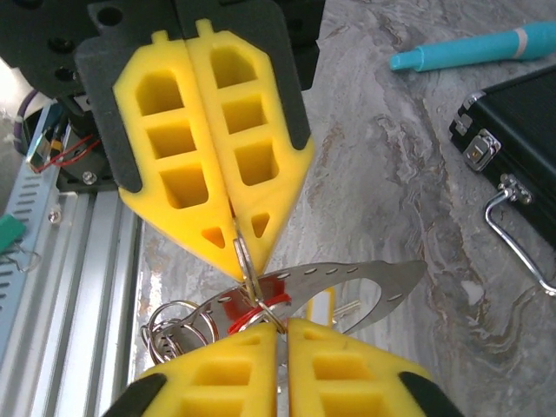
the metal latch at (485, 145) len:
40 mm
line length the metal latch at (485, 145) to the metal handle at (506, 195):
52 mm
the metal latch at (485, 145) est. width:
26 mm
